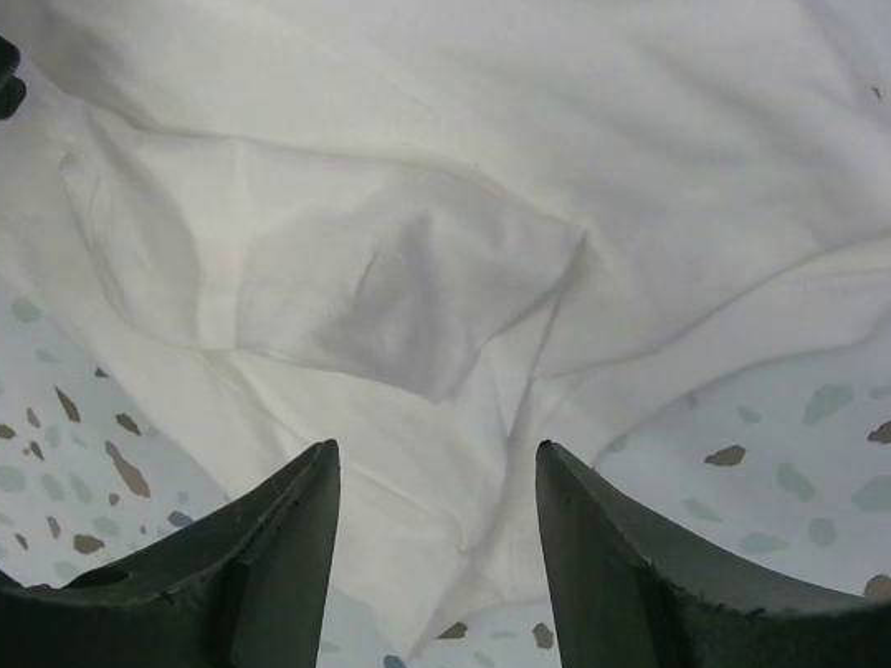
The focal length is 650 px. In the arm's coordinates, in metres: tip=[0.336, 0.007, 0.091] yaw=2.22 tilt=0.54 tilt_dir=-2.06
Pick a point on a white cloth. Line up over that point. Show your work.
White cloth: at (349, 172)
Where the gripper would land: (489, 356)
Offset right in the image ≈ -0.050 m
Offset up in the image ≈ 0.055 m
Image right, in the arm's axes = (cos(yaw), sin(yaw)) = (cos(2.22), sin(2.22)) = (-0.605, 0.797)
Image up, in the arm's axes = (-sin(yaw), cos(yaw)) = (-0.797, -0.605)
Move = offset right × image right + offset up × image up = -0.050 × (-0.605, 0.797) + 0.055 × (-0.797, -0.605) = (-0.014, -0.073) m
Goal = tip + move = (0.336, 0.007) + (-0.014, -0.073) = (0.322, -0.066) m
Distance to move = √((-0.014)² + (-0.073)²) = 0.074 m
Lined up to begin with (within 0.02 m)? 0.074 ≥ 0.02, so no
